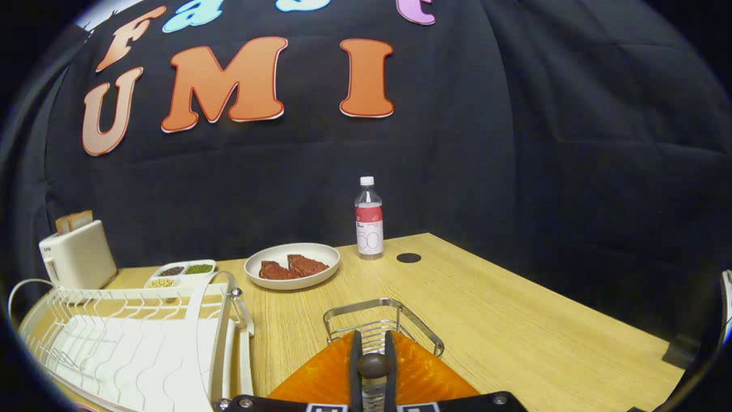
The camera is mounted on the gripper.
Prompt: Which object lies further away from the lens, the wooden table at (534, 328) or the small divided dish at (181, 272)? Tell me briefly.
Response: Probably the small divided dish.

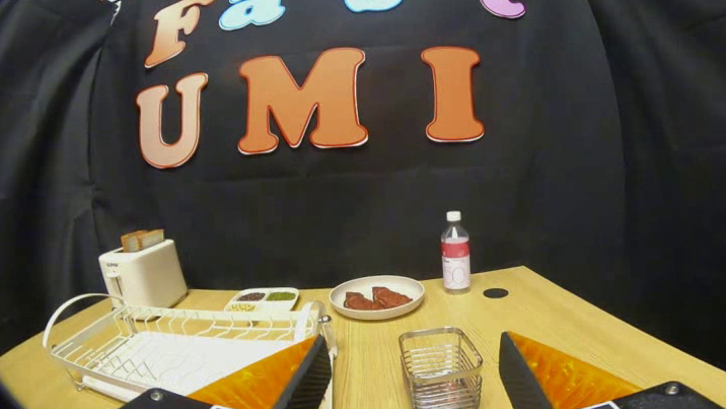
Prompt: Which object lies further away from the lens, the white toaster at (144, 270) or the small two-part dish at (263, 298)? Tell me briefly.
Response: Probably the small two-part dish.

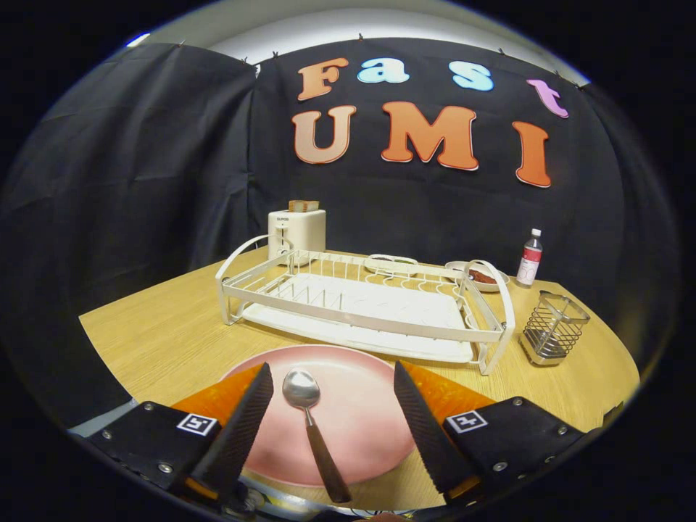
Prompt: Which object lies further away from the lens, the white dish rack at (361, 304) or the pink plate at (361, 413)? Tell me briefly.
Response: Probably the white dish rack.

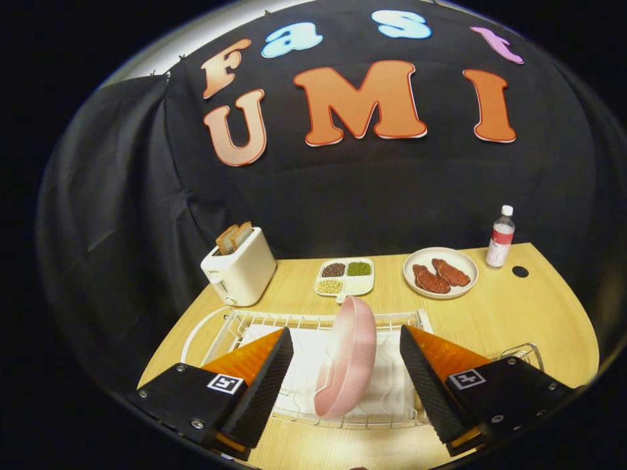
Prompt: Which object lies further away from the lens, the surface at (327, 242) or the white toaster at (239, 271)? Tell me briefly.
Response: Probably the surface at (327, 242).

